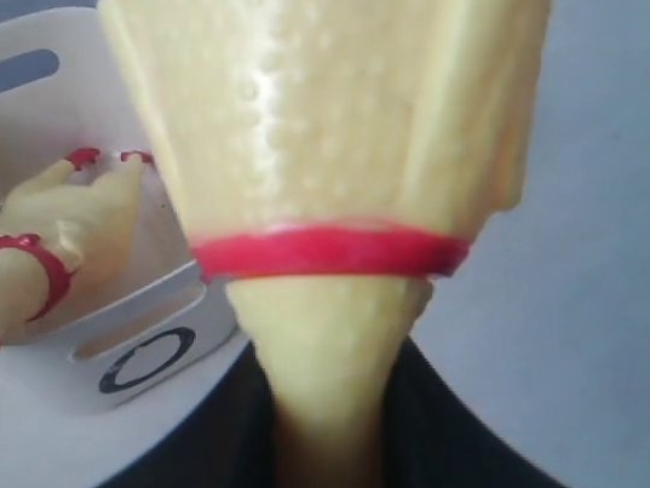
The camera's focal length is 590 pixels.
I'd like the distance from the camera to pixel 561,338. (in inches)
approximately 18.6 in
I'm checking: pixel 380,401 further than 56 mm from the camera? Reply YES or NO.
YES
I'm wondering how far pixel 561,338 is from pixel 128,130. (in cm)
approximately 39.0 cm
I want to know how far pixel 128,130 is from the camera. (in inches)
approximately 19.8 in
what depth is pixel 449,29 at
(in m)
approximately 0.080 m
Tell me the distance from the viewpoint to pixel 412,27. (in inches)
approximately 3.1 in
